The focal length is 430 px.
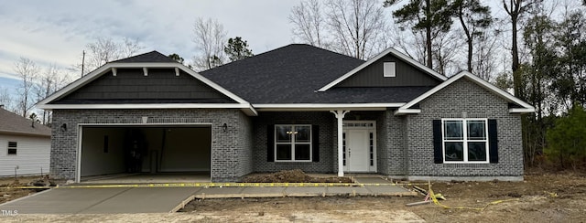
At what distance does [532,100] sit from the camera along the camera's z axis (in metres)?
22.2

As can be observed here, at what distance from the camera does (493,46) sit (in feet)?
90.2

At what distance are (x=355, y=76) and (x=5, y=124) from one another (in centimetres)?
1717

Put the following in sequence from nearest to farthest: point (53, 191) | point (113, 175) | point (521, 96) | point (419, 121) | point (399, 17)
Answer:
point (53, 191), point (419, 121), point (113, 175), point (521, 96), point (399, 17)

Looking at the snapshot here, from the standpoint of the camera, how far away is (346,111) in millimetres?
14875

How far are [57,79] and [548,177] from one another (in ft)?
116

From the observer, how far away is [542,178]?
1491cm

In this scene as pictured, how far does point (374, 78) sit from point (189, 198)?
8.57m

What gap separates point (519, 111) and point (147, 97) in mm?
11596

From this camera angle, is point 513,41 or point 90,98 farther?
point 513,41

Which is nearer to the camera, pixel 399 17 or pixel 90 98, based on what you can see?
pixel 90 98

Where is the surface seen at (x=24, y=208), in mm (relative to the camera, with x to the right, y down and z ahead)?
(-5907, 2143, 9547)

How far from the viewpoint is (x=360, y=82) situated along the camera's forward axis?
16.2 meters

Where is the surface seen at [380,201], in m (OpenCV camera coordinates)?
(2.08, 2.15, 10.35)

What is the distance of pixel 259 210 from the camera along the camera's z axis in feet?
30.2

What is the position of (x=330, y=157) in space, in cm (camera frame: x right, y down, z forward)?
(145, 176, 1655)

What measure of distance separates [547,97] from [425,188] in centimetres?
1381

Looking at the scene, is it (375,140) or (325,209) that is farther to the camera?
(375,140)

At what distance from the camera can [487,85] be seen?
13.7 meters

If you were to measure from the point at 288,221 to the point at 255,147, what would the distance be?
8.89 metres

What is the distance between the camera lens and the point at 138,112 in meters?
13.2

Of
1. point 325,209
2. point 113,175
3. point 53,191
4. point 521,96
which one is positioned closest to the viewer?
point 325,209

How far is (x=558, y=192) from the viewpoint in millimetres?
11422
